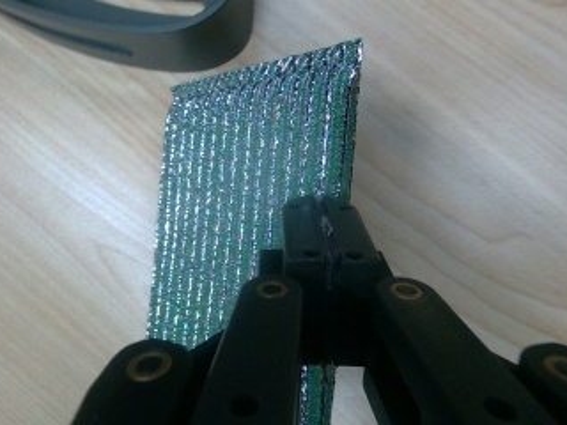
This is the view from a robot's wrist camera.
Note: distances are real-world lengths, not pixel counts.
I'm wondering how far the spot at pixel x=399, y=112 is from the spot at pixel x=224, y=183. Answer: 89 mm
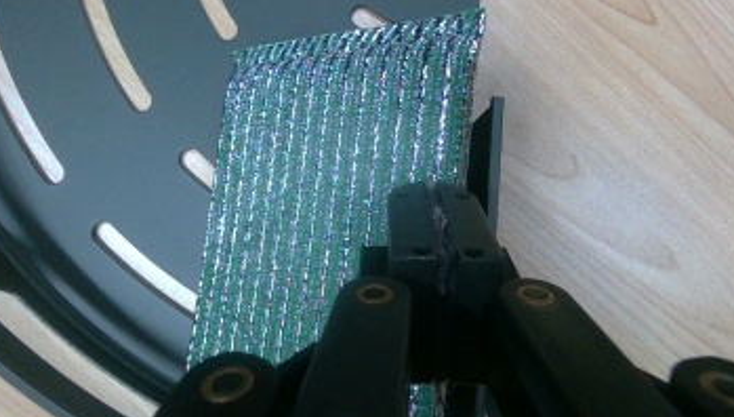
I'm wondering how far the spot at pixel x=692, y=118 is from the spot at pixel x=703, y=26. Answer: 36 mm
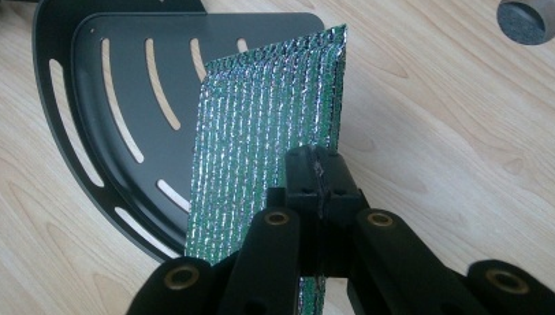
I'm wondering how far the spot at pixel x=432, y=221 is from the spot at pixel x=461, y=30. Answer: 156 mm
